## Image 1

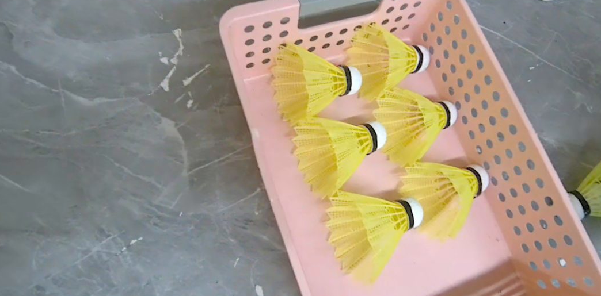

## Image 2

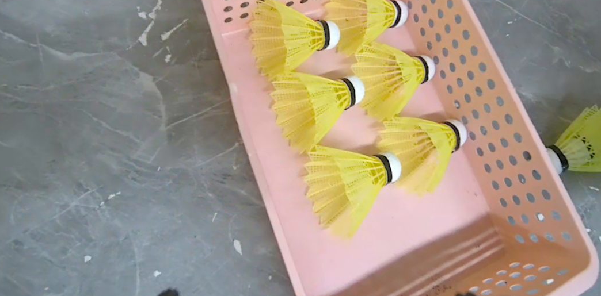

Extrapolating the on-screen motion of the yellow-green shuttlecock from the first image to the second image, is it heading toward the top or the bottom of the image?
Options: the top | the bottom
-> the top
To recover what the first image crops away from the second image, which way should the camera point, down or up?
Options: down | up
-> down
